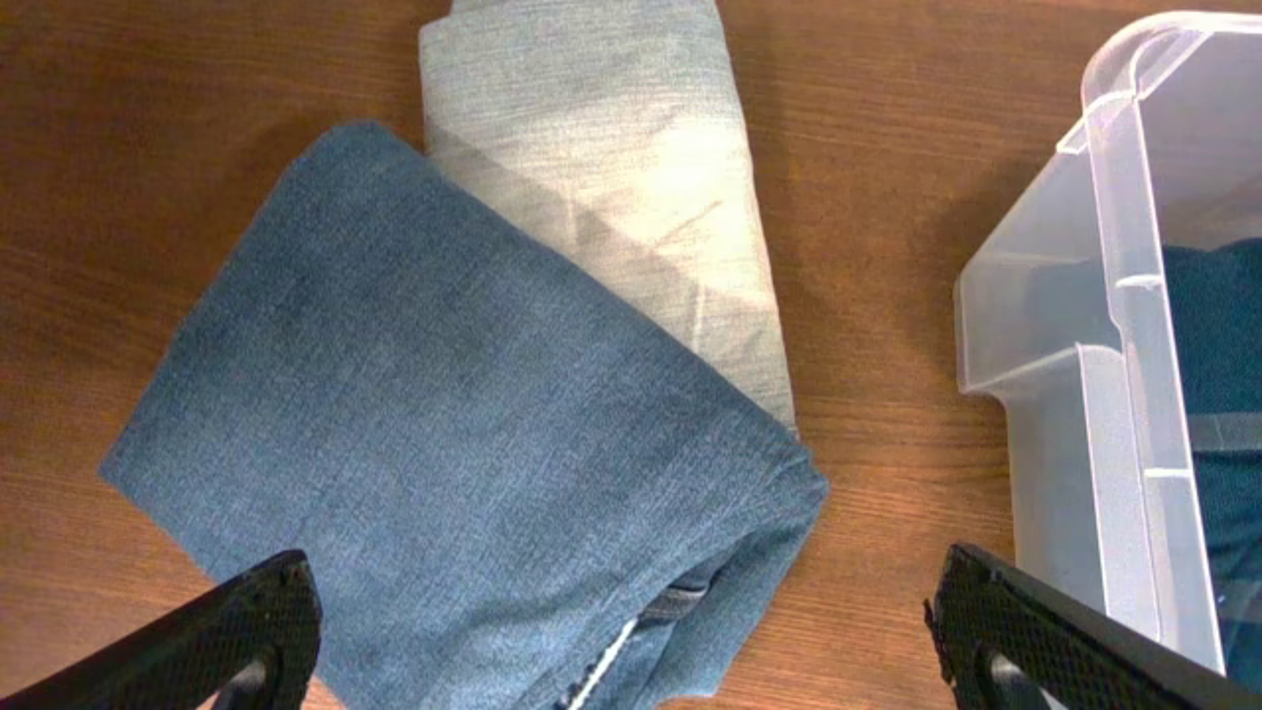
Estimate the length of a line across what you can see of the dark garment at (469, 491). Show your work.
Physical size ≈ 24.1 cm
Edge pixels: (204, 300), (723, 673)
Size in pixels = √((723 - 204)² + (673 - 300)²) = 639 px
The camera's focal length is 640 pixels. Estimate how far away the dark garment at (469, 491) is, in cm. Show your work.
Depth = focal length · physical size / size in pixels = 640 · 24.1 / 639 = 24.1 cm
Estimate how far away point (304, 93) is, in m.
0.358
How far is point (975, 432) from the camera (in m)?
0.292
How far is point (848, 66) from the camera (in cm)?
34.9
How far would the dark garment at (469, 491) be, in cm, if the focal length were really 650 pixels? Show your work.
Depth = focal length · physical size / size in pixels = 650 · 24.1 / 639 = 24.5 cm
